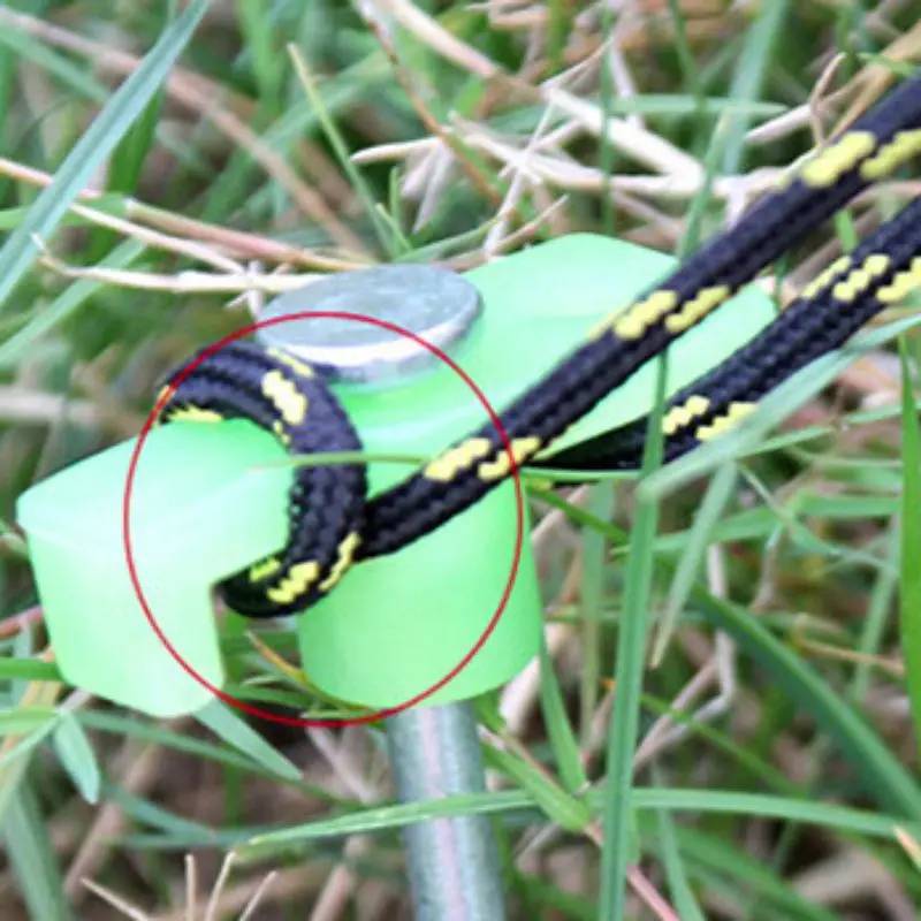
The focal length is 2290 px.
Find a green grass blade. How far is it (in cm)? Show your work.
Pixel: (693, 554)
Opposite edges: (652, 667), (730, 464)
Span in pixels = √((730 - 652)² + (667 - 464)²) = 217 px
Physical span ≈ 1.8 cm
Depth = focal length · physical span / span in pixels = 2290 · 1.8 / 217 = 19.0 cm
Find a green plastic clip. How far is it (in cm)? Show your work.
Pixel: (380, 596)
Opposite edges: (58, 654), (766, 297)
Span in pixels = √((766 - 58)² + (654 - 297)²) = 793 px
Physical span ≈ 6.3 cm
Depth = focal length · physical span / span in pixels = 2290 · 6.3 / 793 = 18.2 cm
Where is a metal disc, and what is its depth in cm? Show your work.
Pixel: (367, 341)
Opposite edges: (257, 336), (480, 306)
Span in pixels = √((480 - 257)² + (336 - 306)²) = 225 px
Physical span ≈ 1.8 cm
Depth = focal length · physical span / span in pixels = 2290 · 1.8 / 225 = 18.3 cm
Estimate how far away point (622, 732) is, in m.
0.180
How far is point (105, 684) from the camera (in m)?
0.180
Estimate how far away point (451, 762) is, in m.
0.197
